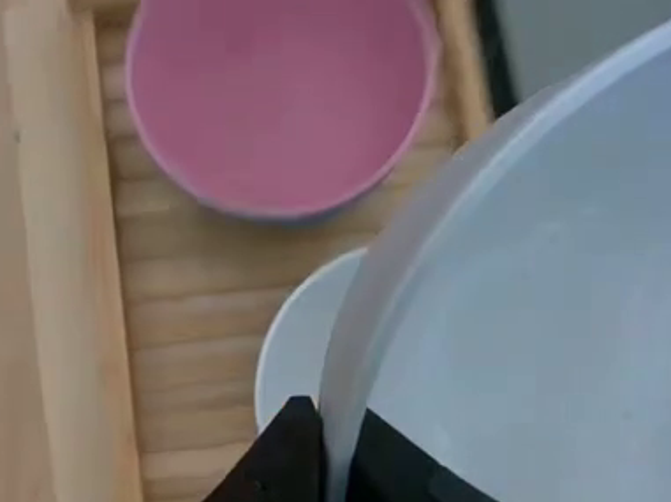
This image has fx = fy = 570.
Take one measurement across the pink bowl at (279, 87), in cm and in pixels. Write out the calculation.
Physical size ≈ 14.6 cm
Edges: (131, 110), (425, 110)
Size in the image = 425 − 131 = 294 px
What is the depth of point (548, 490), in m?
0.134
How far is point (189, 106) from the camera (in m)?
0.314
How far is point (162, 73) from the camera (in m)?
0.304
